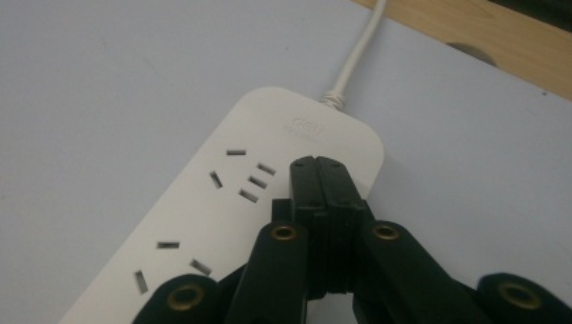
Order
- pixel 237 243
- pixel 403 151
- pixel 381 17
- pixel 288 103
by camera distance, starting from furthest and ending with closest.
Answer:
1. pixel 381 17
2. pixel 403 151
3. pixel 288 103
4. pixel 237 243

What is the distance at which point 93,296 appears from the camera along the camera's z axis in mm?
96

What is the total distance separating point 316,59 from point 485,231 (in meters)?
0.131

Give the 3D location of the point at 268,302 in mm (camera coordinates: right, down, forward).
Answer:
(-3, 22, 48)

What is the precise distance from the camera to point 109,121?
0.167m

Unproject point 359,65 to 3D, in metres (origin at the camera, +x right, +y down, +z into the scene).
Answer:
(0.046, -0.060, 0.191)

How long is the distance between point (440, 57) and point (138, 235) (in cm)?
19.7

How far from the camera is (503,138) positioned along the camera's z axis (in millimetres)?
167

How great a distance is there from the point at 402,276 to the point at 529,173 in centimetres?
14.9

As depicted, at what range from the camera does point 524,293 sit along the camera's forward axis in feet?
0.164

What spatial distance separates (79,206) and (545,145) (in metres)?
0.241

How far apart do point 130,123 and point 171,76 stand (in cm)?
3.8

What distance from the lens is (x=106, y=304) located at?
95 mm

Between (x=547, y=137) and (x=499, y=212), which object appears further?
(x=547, y=137)

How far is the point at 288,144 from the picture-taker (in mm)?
125

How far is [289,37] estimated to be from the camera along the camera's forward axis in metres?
0.202

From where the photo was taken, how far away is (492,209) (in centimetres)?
14.7

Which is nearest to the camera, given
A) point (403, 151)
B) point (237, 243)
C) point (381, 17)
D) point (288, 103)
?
point (237, 243)

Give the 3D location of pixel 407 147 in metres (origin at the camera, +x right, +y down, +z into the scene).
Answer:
(0.064, -0.008, 0.163)

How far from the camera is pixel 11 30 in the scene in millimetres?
201

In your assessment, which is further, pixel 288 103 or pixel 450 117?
pixel 450 117

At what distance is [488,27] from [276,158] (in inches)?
8.74

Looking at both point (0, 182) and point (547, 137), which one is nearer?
point (0, 182)
